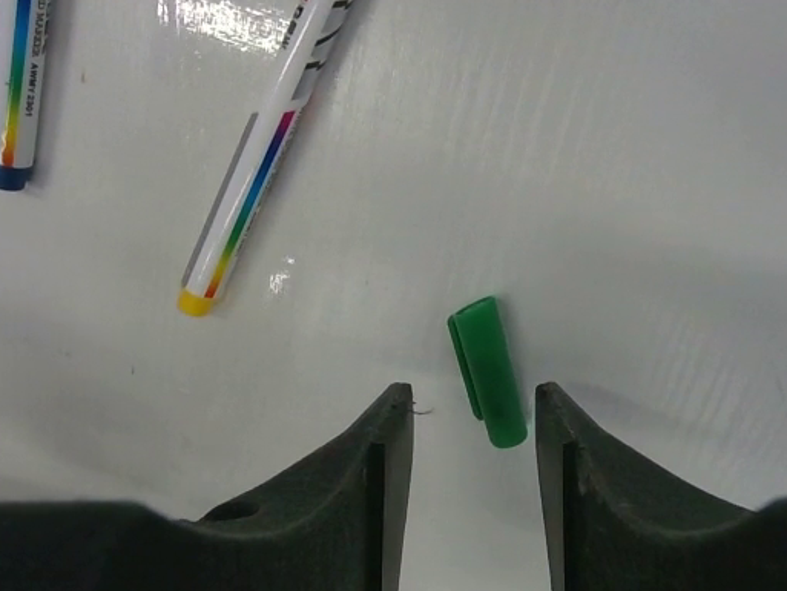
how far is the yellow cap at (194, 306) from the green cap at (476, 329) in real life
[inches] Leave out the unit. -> 3.1
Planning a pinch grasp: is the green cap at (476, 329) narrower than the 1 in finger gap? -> yep
